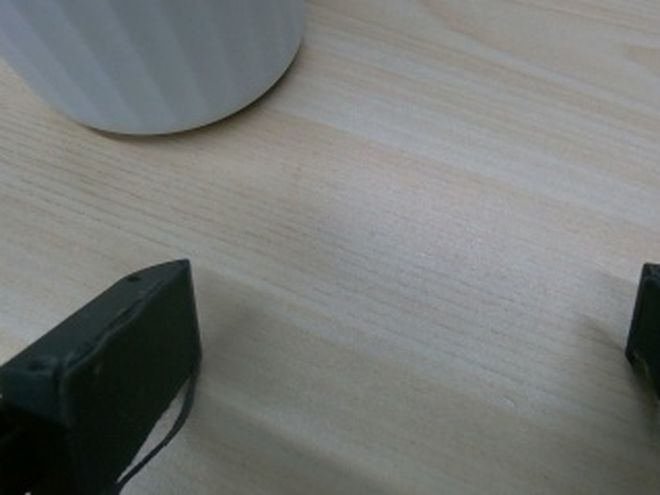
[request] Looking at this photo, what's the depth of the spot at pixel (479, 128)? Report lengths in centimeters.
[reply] 12.4
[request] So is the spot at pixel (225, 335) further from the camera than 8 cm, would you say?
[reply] Yes.
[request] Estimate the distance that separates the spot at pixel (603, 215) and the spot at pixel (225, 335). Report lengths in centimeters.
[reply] 9.8
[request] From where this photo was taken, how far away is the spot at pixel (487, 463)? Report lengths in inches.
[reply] 3.4
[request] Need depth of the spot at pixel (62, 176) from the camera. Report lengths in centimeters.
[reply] 12.8
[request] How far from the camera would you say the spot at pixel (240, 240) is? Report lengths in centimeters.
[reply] 11.4
